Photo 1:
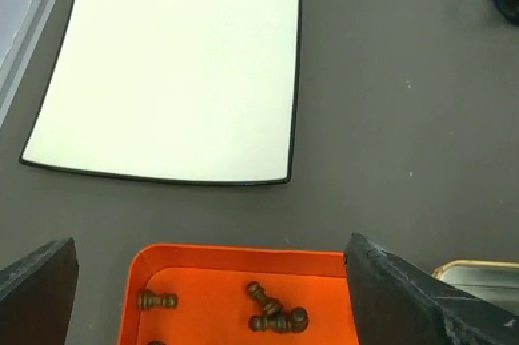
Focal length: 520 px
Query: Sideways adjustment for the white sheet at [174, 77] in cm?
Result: left: 3.1 cm
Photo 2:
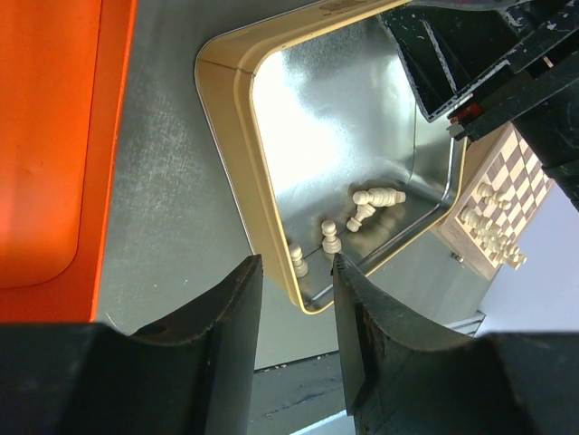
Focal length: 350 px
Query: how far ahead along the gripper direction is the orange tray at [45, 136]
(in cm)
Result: 4.7 cm
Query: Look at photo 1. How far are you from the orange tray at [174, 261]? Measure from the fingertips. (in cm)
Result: 22.2 cm
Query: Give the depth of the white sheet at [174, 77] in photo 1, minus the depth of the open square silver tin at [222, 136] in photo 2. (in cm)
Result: 25.2 cm
